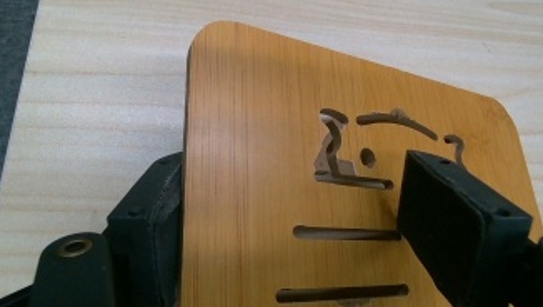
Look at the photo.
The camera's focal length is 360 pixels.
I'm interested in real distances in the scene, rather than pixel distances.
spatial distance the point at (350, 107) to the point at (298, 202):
35 millimeters.
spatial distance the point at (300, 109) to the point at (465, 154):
65 millimeters.
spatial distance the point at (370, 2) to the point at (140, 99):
113 millimeters.
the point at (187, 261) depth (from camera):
75 millimeters.
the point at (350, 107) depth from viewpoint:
106 millimeters.
